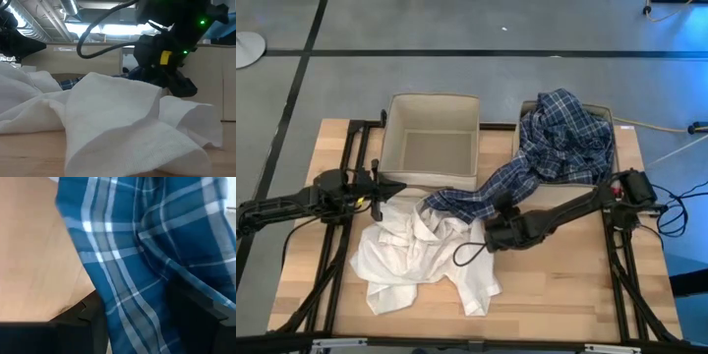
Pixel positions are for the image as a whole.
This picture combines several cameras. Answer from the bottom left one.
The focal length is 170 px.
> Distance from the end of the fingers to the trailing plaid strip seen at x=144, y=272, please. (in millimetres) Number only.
15
